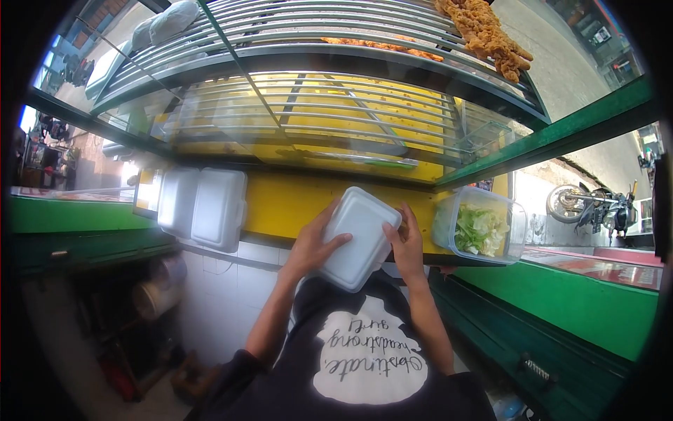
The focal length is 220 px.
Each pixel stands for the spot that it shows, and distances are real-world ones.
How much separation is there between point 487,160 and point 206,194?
53.7cm

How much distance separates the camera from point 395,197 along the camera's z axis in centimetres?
48.2

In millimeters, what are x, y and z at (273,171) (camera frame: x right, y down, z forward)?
(-148, -79, 454)

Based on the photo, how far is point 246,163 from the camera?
0.441m

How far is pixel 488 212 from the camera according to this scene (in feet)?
1.429

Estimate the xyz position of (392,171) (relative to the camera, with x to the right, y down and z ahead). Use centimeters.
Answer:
(10.8, -7.4, 43.9)

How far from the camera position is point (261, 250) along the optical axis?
135.6 centimetres

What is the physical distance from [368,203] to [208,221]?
35.2 centimetres

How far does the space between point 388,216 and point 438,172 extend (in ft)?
0.516

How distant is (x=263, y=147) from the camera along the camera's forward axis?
0.424 meters

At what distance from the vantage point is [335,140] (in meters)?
0.410

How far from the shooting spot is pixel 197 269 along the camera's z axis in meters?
1.224

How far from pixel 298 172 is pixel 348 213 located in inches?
6.03

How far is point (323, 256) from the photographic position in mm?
376

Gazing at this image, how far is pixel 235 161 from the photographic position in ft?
1.438

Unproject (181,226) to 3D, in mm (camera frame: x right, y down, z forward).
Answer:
(-377, 45, 408)
